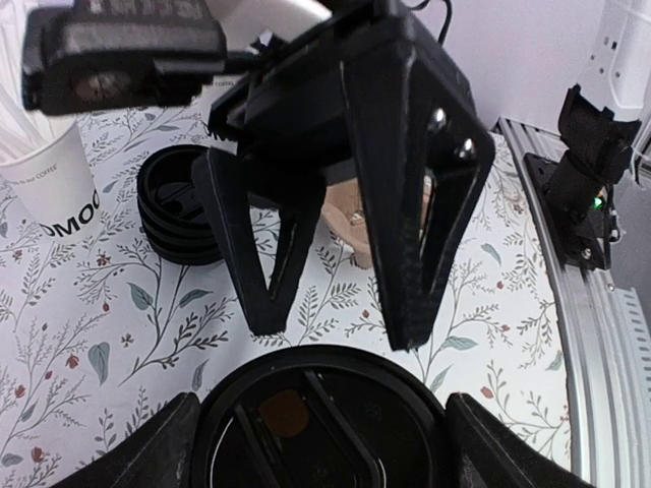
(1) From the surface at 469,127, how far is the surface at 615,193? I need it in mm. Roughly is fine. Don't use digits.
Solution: five hundred thirteen millimetres
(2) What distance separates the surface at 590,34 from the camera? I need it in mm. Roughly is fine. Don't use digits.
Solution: three hundred seventy-three millimetres
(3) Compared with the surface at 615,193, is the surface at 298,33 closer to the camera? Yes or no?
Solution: yes
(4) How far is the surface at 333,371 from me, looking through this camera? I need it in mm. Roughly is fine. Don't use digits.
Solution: ninety-nine millimetres
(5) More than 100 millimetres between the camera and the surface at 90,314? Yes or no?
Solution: yes
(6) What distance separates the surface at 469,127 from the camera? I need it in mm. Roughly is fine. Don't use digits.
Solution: ninety-seven millimetres
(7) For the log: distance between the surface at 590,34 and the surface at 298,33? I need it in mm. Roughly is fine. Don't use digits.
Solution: five hundred seventy-five millimetres
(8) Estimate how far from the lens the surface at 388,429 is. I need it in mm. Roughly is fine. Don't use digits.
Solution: eighty-eight millimetres
